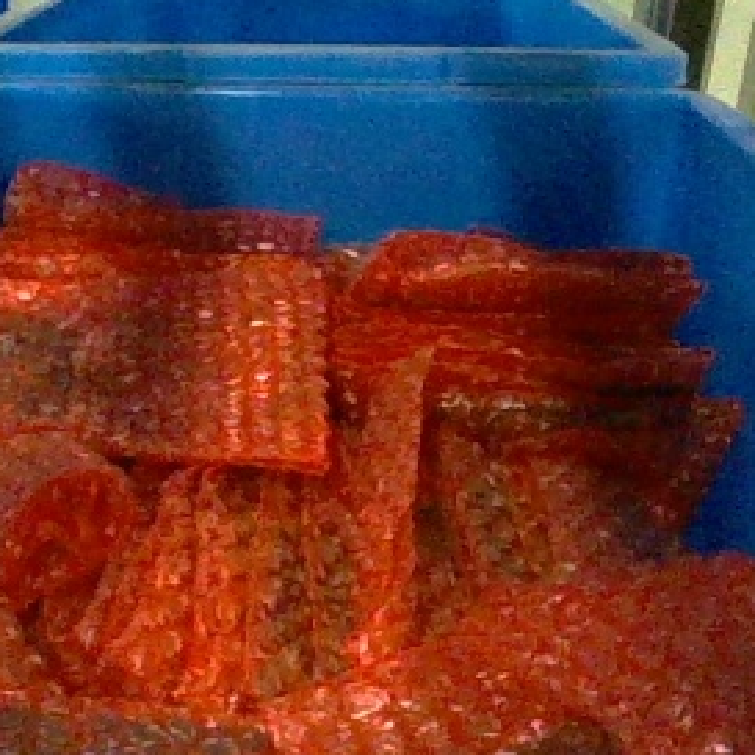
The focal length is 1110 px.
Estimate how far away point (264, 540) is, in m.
0.330
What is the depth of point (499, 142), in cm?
51.9
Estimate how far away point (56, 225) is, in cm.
46.6
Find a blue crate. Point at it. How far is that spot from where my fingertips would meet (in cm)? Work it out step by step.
Where the fingertips would meet: pixel (419, 526), depth ≈ 10.1 cm
Blue crate: pixel (156, 20), depth ≈ 91.5 cm
Ahead = object depth - fingertip depth = 91.5 - 10.1 = 81.4 cm
Right of the fingertips ≈ -14.5 cm
Down from the fingertips ≈ -23.4 cm
Straight-line distance = √(ahead² + right² + down²) = √(81.4² + (-14.5)² + (-23.4)²) = 85.9 cm
